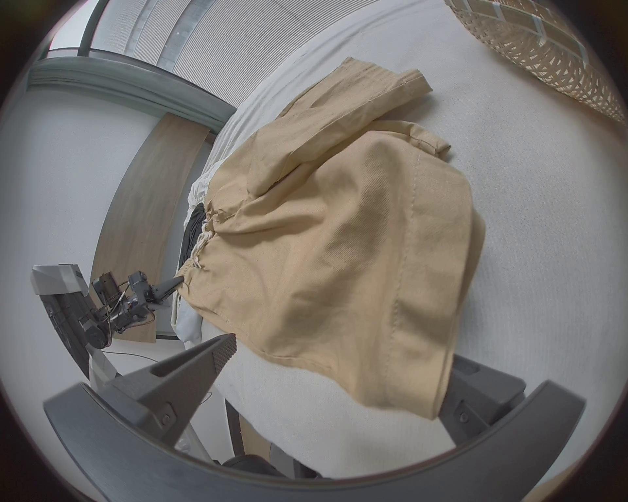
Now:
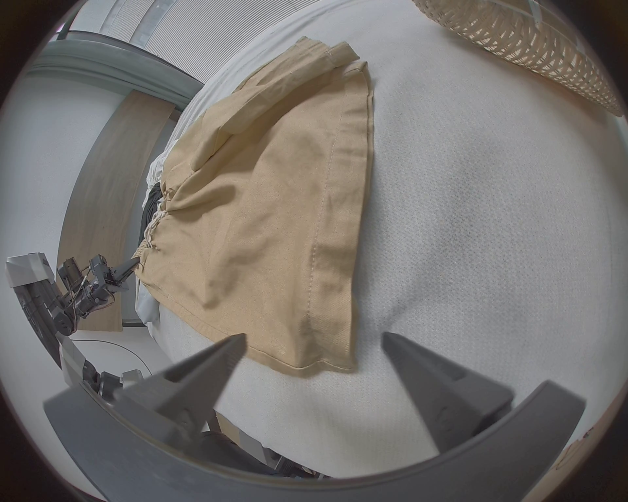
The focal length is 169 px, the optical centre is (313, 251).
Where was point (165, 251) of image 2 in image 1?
[216, 273]
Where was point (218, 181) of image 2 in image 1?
[286, 210]
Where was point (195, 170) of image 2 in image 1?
[257, 195]
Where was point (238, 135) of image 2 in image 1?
[313, 160]
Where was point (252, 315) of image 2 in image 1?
[337, 353]
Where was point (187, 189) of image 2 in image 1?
[247, 213]
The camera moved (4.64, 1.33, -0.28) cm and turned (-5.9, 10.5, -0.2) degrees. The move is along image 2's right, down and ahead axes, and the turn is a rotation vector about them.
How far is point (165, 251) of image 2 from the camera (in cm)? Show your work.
Match in image 1: (216, 273)
Lens distortion: too large to triangulate
Estimated depth ≈ 25.4 cm
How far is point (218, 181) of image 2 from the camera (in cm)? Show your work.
Match in image 1: (286, 210)
Lens distortion: too large to triangulate
Estimated depth ≈ 16.8 cm
